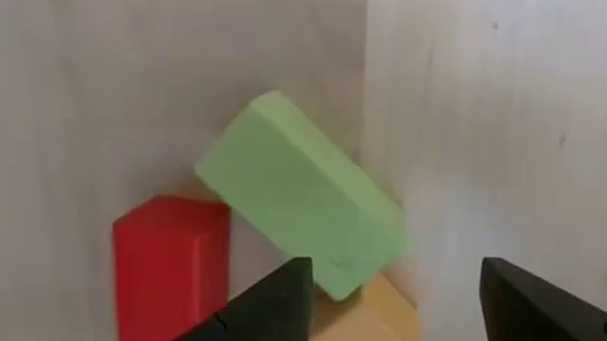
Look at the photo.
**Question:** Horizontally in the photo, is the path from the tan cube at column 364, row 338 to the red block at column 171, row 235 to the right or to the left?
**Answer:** Left.

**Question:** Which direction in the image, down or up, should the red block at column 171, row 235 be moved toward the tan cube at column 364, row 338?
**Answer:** Down.

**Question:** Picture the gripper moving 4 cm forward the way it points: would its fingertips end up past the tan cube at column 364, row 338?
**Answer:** Yes.

